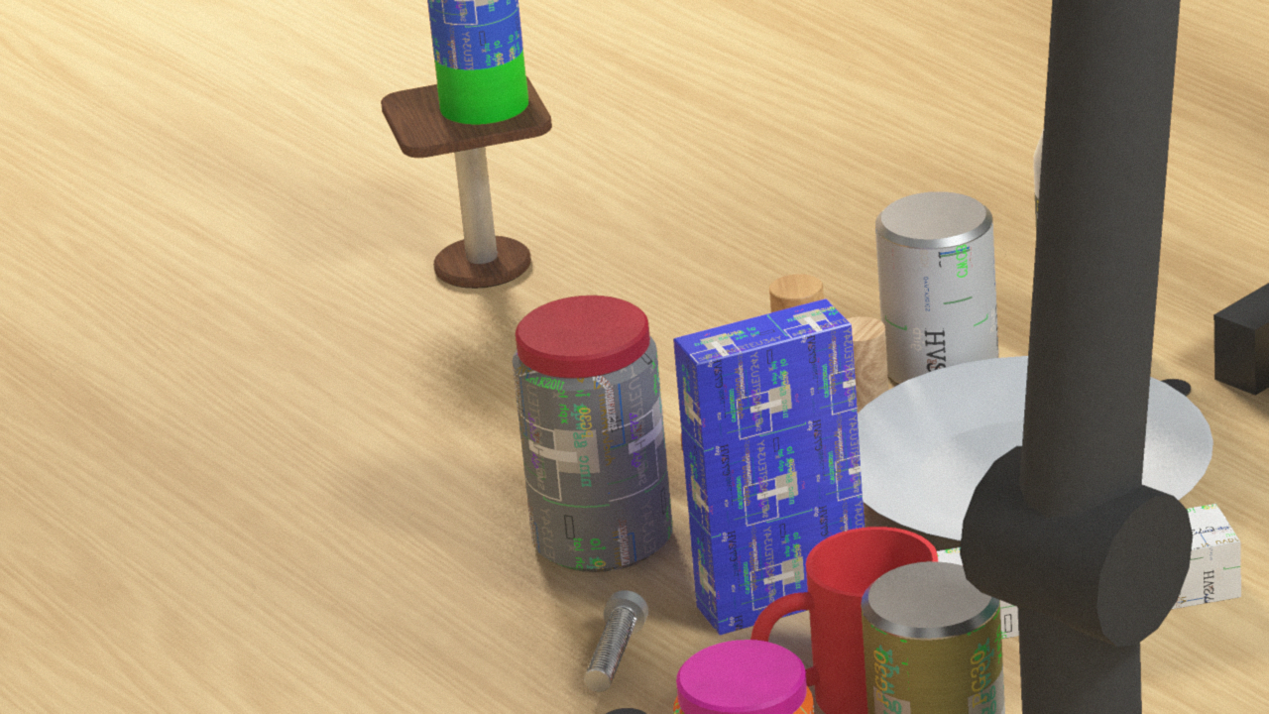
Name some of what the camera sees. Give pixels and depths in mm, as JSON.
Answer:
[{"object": "box", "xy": [766, 454], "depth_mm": 2313}, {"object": "can", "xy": [936, 283], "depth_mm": 2541}]

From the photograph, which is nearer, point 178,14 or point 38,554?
point 38,554

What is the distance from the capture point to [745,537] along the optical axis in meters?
2.33

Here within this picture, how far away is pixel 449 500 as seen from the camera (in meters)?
2.52

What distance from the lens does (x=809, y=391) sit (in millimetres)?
2305

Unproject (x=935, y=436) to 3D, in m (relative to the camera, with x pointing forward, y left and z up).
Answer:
(2.524, -0.187, -0.049)

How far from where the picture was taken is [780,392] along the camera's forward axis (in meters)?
2.30

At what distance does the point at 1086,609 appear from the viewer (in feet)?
6.65

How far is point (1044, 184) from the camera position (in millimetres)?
1989

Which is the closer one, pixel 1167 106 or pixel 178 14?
pixel 1167 106

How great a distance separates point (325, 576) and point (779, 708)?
1.407 feet

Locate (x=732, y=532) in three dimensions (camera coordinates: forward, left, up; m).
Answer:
(2.327, -0.056, -0.100)

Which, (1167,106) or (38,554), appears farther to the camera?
(38,554)

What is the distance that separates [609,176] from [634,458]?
0.54 m

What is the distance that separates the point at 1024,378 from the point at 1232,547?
267 millimetres

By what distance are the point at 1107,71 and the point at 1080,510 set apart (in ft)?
0.75

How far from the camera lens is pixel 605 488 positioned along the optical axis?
7.855 ft

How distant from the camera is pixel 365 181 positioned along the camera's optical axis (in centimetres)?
292.1
